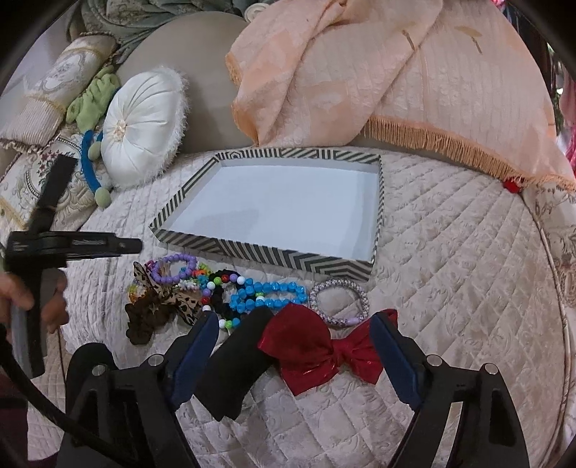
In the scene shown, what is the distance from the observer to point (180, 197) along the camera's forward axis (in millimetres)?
355

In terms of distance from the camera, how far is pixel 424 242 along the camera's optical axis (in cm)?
24.7

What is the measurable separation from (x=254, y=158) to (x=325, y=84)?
8.57 inches

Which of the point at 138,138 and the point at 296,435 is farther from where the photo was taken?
the point at 138,138

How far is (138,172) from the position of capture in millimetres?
472

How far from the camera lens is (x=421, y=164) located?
359mm

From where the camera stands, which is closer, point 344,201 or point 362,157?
point 344,201

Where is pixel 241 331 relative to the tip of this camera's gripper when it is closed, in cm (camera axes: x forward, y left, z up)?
(4.8, 4.2, -2.7)

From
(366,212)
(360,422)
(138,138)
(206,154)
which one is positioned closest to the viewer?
(360,422)

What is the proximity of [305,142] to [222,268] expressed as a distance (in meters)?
0.334

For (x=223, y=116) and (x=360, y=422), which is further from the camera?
(x=223, y=116)

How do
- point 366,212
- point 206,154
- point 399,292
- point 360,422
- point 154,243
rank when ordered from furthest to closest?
point 206,154, point 154,243, point 366,212, point 399,292, point 360,422

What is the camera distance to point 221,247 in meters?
0.262

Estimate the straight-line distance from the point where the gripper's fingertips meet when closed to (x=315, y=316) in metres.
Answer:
0.029

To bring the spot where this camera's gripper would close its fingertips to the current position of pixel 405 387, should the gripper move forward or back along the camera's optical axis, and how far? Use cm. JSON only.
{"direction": "back", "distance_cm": 6.8}

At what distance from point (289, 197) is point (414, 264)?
20.6 centimetres

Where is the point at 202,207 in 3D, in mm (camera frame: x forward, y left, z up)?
(362, 152, 84)

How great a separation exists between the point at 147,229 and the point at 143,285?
0.154 metres

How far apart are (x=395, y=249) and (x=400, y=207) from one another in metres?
0.082

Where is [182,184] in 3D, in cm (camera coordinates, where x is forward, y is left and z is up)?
(45.4, 24.9, 16.5)

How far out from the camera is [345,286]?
230 mm

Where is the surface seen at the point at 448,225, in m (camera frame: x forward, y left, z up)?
(0.258, -0.228, 0.043)

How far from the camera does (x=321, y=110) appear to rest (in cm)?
38.5

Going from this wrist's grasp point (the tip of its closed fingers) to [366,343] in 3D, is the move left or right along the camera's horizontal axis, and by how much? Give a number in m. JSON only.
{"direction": "right", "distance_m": 0.061}

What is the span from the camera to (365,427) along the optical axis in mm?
137

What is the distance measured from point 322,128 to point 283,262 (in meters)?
0.326

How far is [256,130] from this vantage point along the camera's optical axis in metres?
0.479
